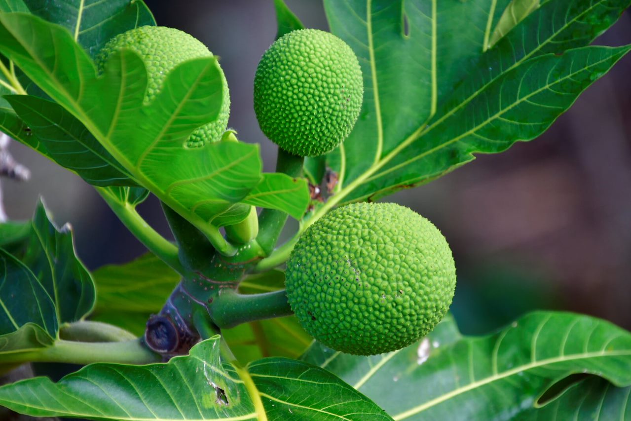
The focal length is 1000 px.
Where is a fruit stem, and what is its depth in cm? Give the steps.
Position in the image: (275, 216)
Endpoints: (265, 253), (291, 154)
Size in the image = √((291 - 265)² + (253 - 154)²) = 102 px
True size ≈ 7.1 cm
Distance from the camera = focal length × true size / size in the image = 1000 × 7.1 / 102 = 69.6 cm
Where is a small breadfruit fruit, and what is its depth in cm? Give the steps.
Position in the image: (370, 278)
Endpoints: (287, 291), (454, 265)
Size in the image = √((454 - 287)² + (291 - 265)²) = 169 px
True size ≈ 10.2 cm
Distance from the camera = focal length × true size / size in the image = 1000 × 10.2 / 169 = 60.4 cm
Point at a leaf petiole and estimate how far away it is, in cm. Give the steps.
Position in the image: (144, 231)
Endpoints: (97, 187), (184, 271)
Size in the image = √((184 - 97)² + (271 - 187)²) = 121 px
True size ≈ 8.4 cm
Distance from the camera = focal length × true size / size in the image = 1000 × 8.4 / 121 = 69.4 cm
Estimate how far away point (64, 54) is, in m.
0.52
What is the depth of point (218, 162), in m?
0.55
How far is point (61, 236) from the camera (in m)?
0.77
